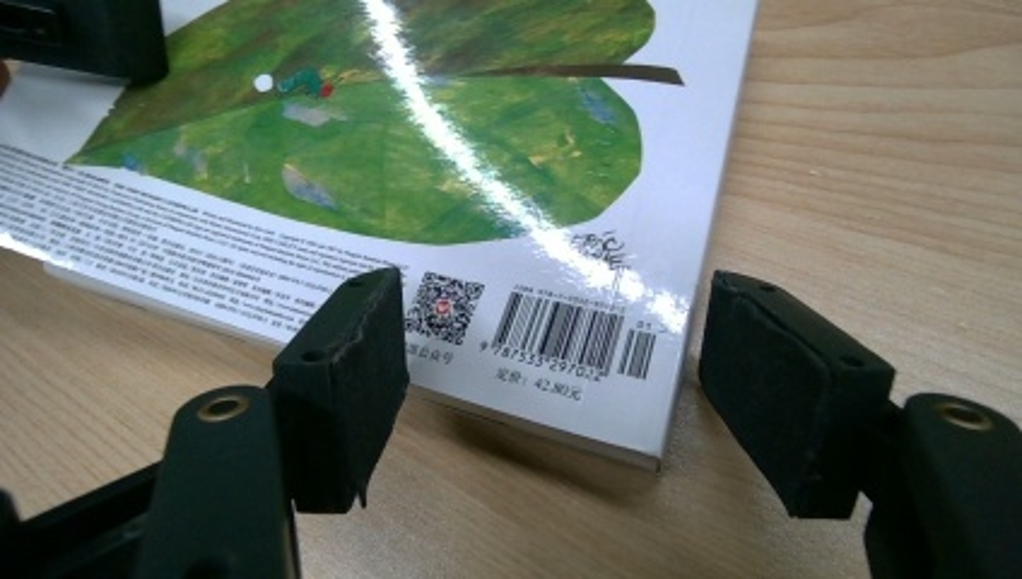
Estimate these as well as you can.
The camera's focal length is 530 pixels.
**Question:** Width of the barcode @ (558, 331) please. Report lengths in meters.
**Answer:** Probably around 0.010 m.

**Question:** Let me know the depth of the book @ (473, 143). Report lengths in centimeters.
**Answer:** Maybe 11.8 cm.

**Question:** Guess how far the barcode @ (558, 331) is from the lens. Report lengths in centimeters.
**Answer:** It's about 9.2 cm away.

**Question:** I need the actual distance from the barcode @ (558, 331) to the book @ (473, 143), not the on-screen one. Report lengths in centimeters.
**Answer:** I get 5.1 cm.

